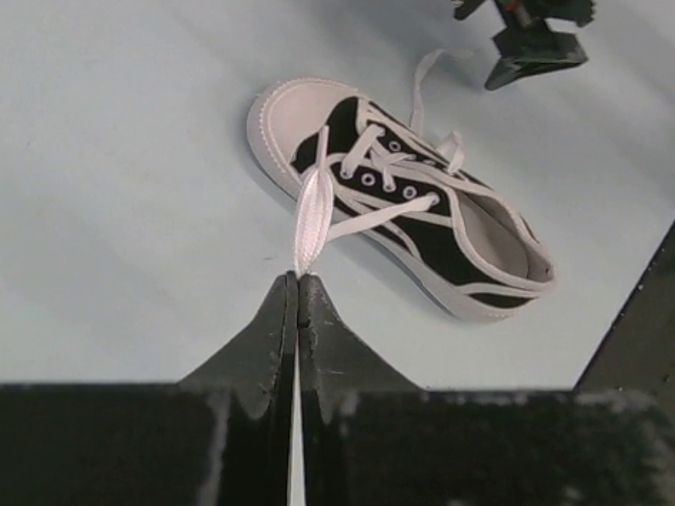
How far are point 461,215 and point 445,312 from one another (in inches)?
3.31

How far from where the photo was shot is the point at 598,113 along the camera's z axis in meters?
0.514

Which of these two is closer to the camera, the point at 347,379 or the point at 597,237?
the point at 347,379

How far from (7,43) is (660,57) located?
22.61 inches

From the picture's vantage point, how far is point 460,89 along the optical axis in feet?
1.561

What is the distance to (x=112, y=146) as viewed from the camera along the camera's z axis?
0.387m

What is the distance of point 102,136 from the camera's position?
38.6 centimetres

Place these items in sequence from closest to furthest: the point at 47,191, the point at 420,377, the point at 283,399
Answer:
the point at 283,399, the point at 47,191, the point at 420,377

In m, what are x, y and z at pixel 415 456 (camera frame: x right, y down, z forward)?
(0.004, 0.012, 0.033)

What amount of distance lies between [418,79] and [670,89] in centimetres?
26.2

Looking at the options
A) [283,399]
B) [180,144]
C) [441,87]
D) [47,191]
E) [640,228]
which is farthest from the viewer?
[640,228]

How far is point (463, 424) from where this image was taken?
0.113 ft

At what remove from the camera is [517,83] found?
0.493m

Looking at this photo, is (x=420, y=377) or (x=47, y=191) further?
(x=420, y=377)

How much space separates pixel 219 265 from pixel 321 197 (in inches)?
10.47

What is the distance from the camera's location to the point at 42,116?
375 millimetres

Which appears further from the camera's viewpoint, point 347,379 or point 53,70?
point 53,70

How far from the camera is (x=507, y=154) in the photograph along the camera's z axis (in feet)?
1.573

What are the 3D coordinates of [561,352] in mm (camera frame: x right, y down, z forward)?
(181, 80, 468)

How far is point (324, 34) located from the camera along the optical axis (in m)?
0.446

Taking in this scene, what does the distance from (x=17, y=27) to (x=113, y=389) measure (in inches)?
17.35

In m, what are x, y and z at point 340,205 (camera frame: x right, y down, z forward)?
(0.002, -0.033, 0.387)

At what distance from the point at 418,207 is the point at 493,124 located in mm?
160
